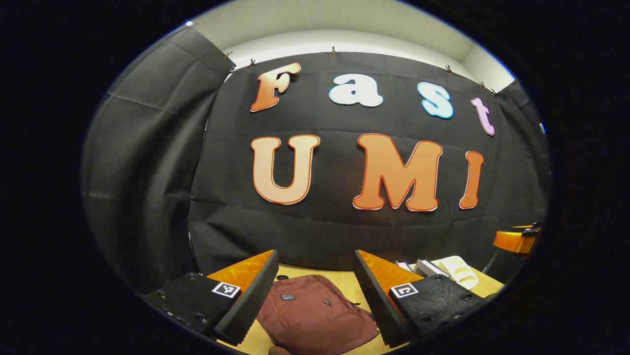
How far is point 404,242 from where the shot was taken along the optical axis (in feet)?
1.826

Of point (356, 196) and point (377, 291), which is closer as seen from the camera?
point (377, 291)

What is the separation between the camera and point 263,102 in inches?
25.33

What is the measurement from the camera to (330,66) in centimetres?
61.1

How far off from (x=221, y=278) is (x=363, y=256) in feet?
0.375

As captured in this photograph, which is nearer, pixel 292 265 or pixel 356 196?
pixel 356 196

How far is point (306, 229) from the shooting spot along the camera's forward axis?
0.600 metres

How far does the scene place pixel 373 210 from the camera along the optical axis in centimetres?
55.9

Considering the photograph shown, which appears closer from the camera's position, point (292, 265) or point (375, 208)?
point (375, 208)

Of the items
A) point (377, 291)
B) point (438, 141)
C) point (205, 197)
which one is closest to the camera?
point (377, 291)

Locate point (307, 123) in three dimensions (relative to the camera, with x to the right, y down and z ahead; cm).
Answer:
(-2.9, -26.4, 60.4)

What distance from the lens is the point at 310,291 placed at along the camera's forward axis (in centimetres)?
40.1

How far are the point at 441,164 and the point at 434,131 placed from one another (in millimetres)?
174

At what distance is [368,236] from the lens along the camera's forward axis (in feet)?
1.883

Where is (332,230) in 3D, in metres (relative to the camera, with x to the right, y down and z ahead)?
(0.071, 0.222, 0.588)

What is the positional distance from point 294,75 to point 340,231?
853 mm

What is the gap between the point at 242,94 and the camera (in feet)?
2.170

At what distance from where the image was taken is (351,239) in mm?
584

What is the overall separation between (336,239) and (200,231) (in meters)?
0.662

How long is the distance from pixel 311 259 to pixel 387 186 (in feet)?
1.563

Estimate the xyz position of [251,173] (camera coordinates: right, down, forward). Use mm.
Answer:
(-269, -33, 632)

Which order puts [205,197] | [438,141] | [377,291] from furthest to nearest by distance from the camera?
[205,197] → [438,141] → [377,291]

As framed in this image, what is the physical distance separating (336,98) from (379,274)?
27.88 inches
